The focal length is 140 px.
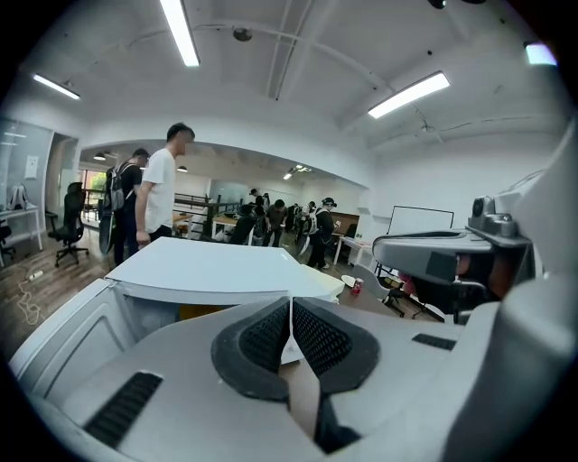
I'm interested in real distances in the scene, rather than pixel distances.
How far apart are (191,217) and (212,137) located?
1.526m

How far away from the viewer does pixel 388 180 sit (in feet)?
8.674

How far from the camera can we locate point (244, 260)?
35.9 cm

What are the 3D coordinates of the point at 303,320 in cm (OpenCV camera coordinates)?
(1.1, 6.8, 9.1)

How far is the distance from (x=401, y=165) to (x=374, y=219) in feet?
4.604

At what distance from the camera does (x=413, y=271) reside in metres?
0.085

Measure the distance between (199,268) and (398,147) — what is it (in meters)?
3.921

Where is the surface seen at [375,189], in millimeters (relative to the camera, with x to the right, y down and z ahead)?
(2128, -1003, 3002)

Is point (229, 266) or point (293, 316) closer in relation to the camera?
point (293, 316)

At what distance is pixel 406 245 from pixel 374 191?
12.091 feet

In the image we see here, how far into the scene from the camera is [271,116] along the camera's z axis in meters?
2.228

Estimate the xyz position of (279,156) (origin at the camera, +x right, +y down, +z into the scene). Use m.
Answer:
(-0.196, -1.427, 2.448)

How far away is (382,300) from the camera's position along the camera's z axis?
1.142 meters

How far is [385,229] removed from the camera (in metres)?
2.681

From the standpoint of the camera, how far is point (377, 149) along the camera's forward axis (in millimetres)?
2744

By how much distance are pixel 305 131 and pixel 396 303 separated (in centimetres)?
368.2

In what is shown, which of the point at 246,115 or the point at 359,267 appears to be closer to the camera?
the point at 359,267

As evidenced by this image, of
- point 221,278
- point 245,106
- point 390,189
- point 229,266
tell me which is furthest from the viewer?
point 390,189

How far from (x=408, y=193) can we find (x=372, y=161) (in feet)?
4.310

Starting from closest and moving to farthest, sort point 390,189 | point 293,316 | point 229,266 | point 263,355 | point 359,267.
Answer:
point 263,355, point 293,316, point 229,266, point 359,267, point 390,189

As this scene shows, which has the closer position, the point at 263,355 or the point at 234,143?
the point at 263,355

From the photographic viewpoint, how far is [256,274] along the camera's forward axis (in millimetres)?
299

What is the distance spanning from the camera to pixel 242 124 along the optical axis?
7.026 ft
